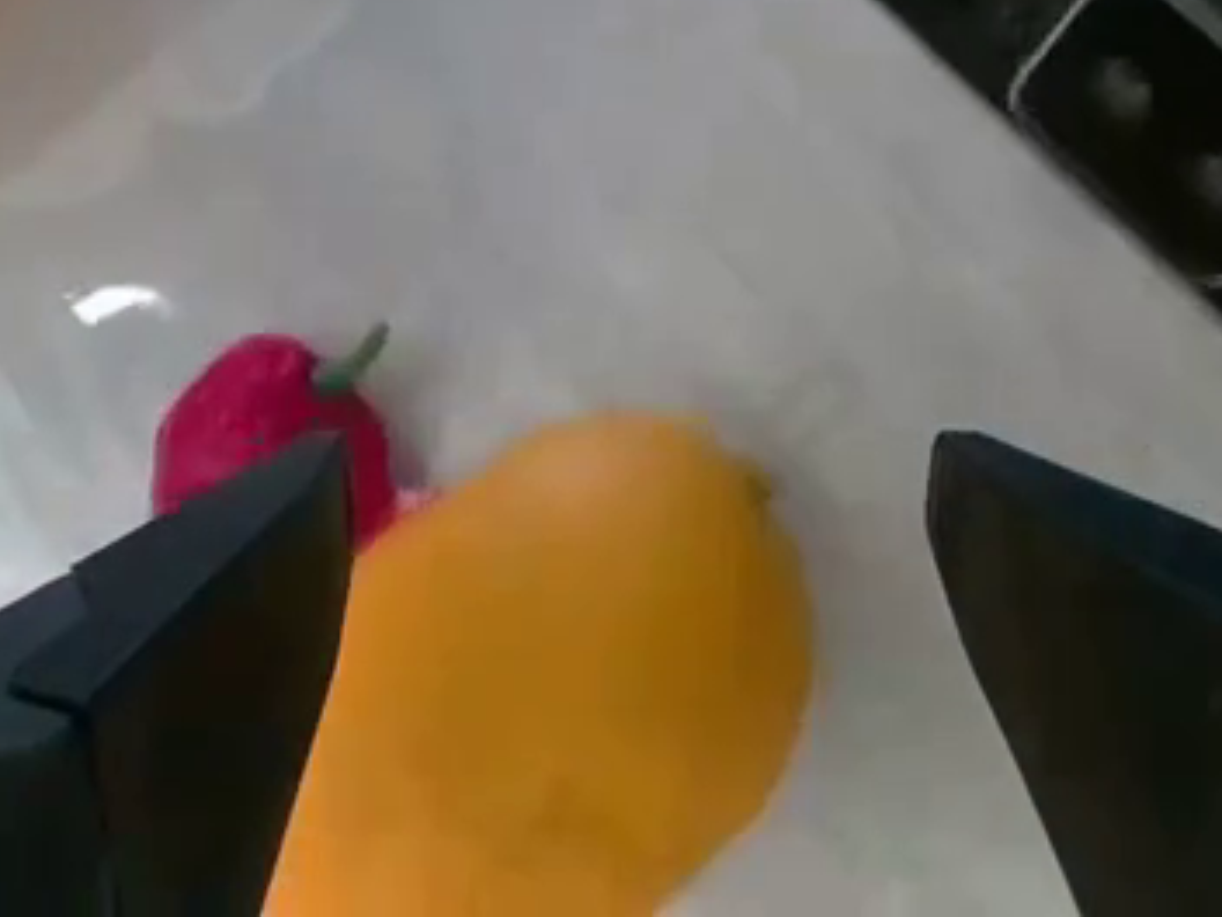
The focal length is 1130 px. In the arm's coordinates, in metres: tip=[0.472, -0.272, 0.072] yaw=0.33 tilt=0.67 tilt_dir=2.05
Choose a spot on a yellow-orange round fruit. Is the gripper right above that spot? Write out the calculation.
Yellow-orange round fruit: at (543, 675)
Going straight down, the gripper lands at: (661, 529)
Offset right in the image ~ -0.014 m
Offset up in the image ~ -0.016 m
Image right, in the arm's axes = (cos(yaw), sin(yaw)) = (cos(0.33), sin(0.33)) = (0.946, 0.324)
Image up, in the arm's axes = (-sin(yaw), cos(yaw)) = (-0.324, 0.946)
Move = offset right * image right + offset up * image up = -0.014 * (0.946, 0.324) + (-0.016) * (-0.324, 0.946) = (-0.008, -0.020) m
Goal = tip + move = (0.472, -0.272) + (-0.008, -0.020) = (0.464, -0.292) m
Length of the move = sqrt((-0.008)**2 + (-0.020)**2) = 0.022 m
Lined up (within 0.02 m)? 0.022 >= 0.02, so no
